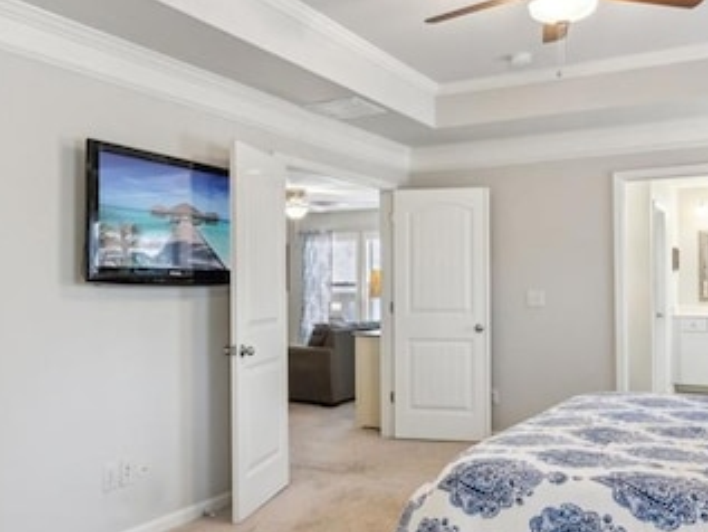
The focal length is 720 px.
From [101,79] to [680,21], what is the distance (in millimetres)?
2858

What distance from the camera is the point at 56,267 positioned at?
3090 millimetres

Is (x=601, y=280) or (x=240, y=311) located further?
(x=601, y=280)

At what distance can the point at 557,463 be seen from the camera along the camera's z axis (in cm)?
207

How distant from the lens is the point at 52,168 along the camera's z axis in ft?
10.1

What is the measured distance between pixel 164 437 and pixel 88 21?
1.92 metres

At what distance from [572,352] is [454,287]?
0.98 meters

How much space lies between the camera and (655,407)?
2.93 m

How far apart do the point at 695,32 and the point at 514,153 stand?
169cm

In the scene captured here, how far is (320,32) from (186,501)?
2.49 metres

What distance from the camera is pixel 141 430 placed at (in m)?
3.45

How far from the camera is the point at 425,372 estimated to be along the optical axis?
5.45 metres

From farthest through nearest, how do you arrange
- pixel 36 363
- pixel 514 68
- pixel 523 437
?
pixel 514 68 → pixel 36 363 → pixel 523 437

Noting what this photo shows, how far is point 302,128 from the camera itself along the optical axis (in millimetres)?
4561

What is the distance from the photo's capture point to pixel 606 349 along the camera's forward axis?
501 cm

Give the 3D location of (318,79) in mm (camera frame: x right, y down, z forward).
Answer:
(-180, -972, 3834)

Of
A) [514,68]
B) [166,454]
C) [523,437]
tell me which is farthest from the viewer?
[514,68]

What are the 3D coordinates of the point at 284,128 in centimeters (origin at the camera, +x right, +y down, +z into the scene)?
(-41, -82, 441)

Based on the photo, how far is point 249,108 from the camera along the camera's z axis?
13.5 ft

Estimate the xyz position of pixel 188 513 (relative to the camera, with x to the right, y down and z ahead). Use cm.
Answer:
(-84, 126, 366)

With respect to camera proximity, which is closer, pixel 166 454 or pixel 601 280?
pixel 166 454

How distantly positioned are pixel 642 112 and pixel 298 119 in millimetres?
2163

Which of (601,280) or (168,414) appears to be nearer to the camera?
(168,414)
